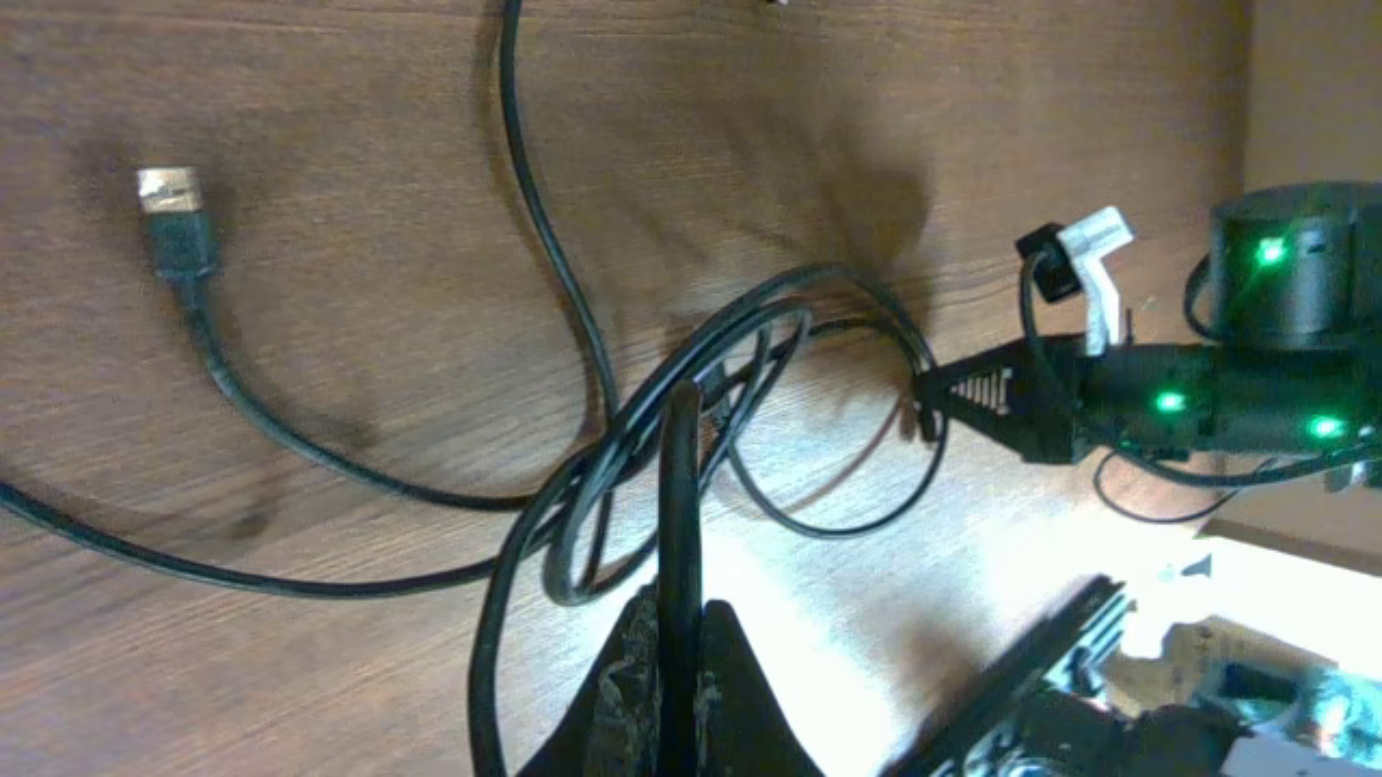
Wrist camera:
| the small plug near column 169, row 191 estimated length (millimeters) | 34 |
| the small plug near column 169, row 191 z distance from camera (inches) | 8.4 |
